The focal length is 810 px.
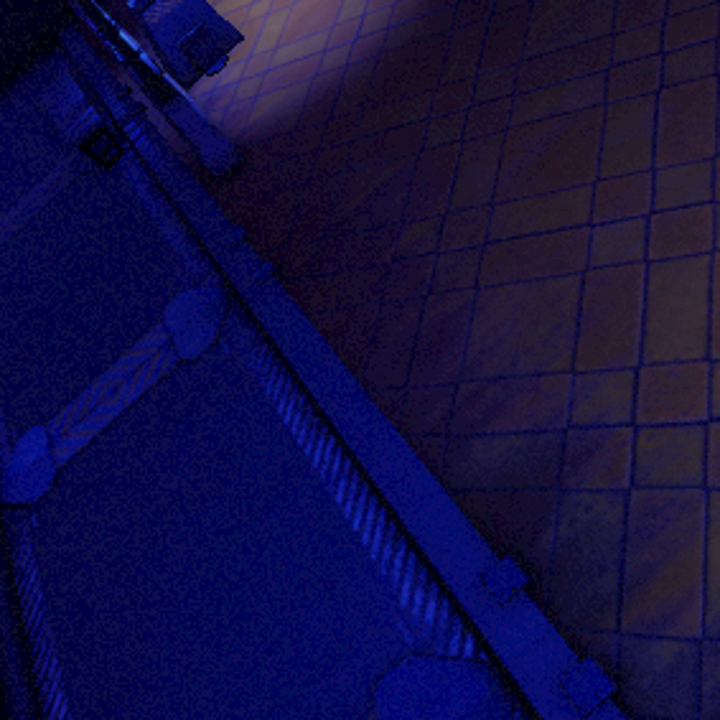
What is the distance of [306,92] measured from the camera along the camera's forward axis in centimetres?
956

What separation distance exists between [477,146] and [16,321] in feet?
20.7

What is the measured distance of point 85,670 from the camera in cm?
653

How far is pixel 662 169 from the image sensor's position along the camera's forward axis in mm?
6156

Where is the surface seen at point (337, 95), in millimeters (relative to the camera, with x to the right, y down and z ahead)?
(-236, -2905, 9178)

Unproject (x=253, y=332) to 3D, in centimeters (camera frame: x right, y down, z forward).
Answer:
(-101, -25, 782)

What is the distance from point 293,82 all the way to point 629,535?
7.10 m

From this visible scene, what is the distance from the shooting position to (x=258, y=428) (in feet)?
23.1

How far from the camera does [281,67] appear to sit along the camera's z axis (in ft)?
33.5

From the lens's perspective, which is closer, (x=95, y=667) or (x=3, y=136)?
(x=95, y=667)

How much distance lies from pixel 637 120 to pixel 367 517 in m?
3.82

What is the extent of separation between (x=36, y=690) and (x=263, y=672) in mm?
2314

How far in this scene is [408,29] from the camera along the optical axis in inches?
361

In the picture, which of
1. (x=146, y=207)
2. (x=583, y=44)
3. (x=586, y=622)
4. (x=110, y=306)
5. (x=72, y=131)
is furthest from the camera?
(x=72, y=131)

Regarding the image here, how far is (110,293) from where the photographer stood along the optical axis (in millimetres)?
9582

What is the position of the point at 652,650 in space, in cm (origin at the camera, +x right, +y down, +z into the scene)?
(160, 158, 430)

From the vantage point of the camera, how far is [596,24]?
7.51m

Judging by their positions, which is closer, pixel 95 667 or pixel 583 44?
pixel 95 667

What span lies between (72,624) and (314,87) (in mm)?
6274

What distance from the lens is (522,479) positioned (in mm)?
5299

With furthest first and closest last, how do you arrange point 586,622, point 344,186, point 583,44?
1. point 344,186
2. point 583,44
3. point 586,622

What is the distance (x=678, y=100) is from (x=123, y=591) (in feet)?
19.7

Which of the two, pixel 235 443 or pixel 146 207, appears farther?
pixel 146 207
